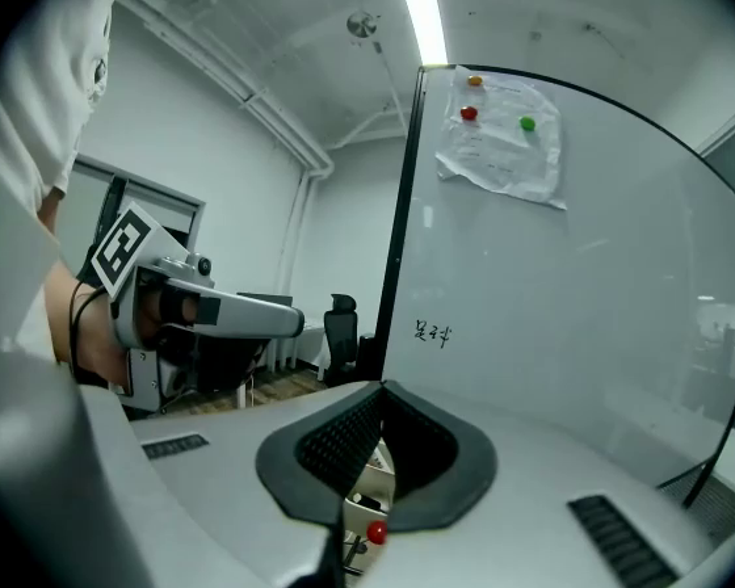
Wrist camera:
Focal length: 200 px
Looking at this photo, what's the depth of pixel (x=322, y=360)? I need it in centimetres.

259

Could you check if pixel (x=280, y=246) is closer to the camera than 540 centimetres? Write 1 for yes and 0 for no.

1

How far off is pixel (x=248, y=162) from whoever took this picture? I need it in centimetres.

181

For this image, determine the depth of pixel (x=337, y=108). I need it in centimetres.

209

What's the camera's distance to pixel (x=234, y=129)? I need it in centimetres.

151

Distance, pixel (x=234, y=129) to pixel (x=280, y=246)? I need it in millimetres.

1479

